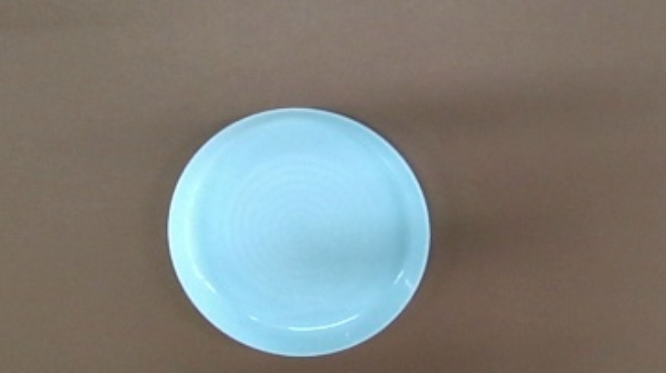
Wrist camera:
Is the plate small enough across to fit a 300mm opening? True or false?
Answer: true
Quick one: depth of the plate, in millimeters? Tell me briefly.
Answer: 512mm or so.
